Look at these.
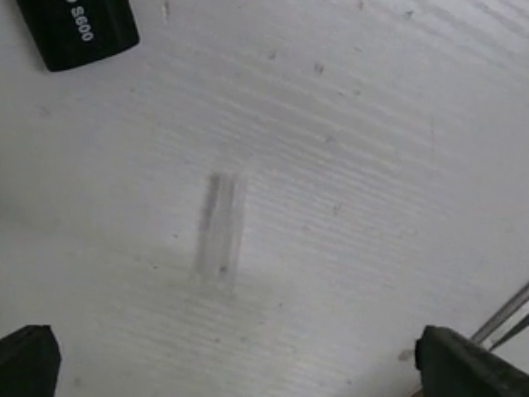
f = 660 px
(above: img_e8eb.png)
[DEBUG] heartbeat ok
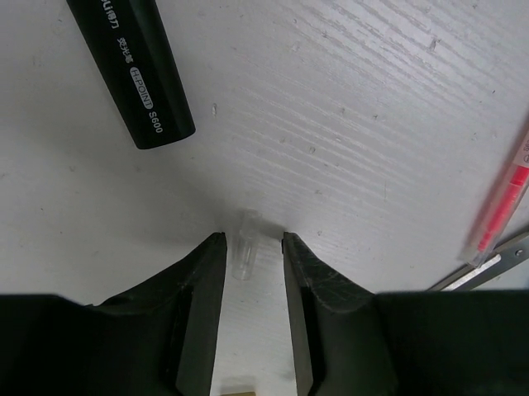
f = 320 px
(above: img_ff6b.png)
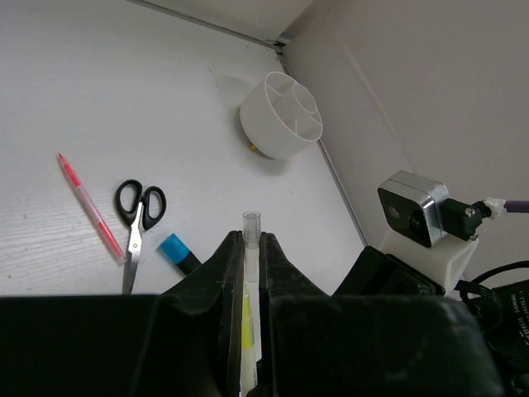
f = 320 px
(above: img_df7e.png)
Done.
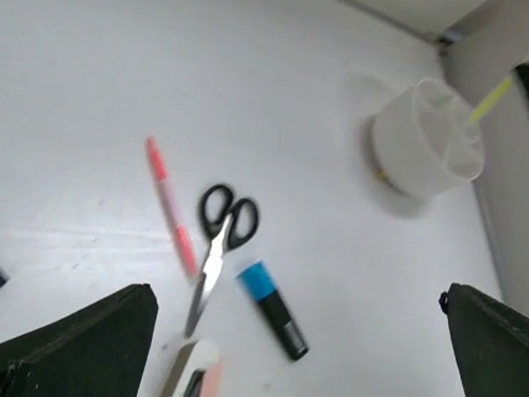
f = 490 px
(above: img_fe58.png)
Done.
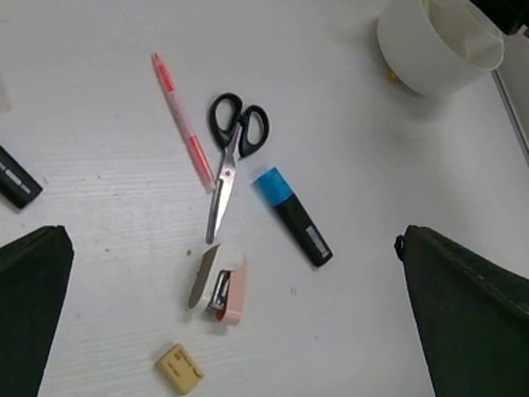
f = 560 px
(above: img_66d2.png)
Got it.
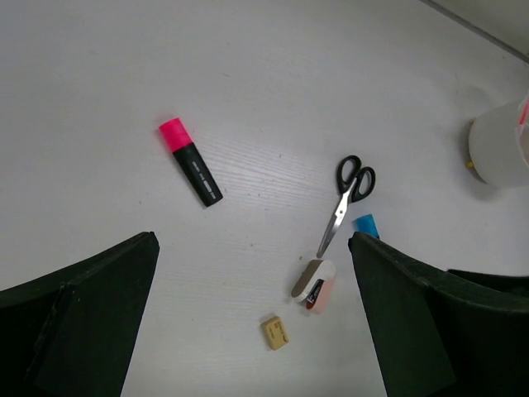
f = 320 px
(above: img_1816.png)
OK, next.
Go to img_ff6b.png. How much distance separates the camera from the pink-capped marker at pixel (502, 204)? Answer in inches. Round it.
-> 6 inches.
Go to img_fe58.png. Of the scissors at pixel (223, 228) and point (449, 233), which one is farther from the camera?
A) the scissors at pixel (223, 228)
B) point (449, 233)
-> B
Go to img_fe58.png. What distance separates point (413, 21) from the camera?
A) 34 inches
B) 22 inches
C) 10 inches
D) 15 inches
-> A
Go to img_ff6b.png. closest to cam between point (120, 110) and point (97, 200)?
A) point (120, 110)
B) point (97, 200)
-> A
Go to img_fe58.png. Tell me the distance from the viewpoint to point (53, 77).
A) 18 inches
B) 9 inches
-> A
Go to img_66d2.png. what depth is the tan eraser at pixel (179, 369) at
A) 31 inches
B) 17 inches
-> B
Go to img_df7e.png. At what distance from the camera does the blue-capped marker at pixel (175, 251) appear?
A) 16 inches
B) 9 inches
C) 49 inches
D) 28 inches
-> A
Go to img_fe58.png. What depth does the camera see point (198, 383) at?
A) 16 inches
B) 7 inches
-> A
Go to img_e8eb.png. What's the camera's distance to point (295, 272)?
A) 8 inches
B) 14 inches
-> A
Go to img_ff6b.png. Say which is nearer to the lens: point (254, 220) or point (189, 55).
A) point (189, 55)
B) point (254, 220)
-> A
